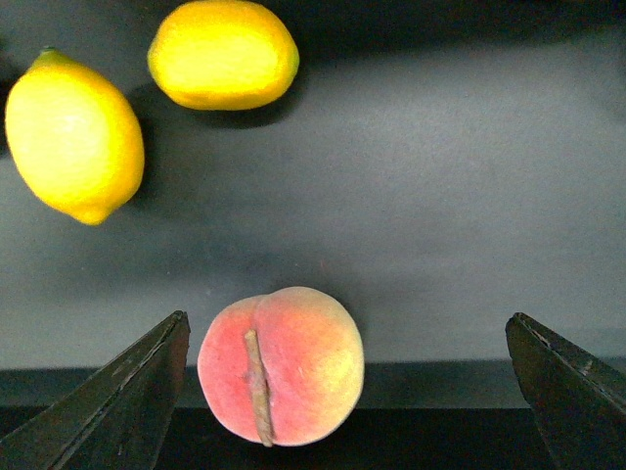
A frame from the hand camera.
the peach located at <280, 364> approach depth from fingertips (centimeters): 4.5
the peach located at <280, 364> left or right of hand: left
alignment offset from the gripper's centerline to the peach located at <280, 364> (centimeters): 2.2 to the left; 6.3 down
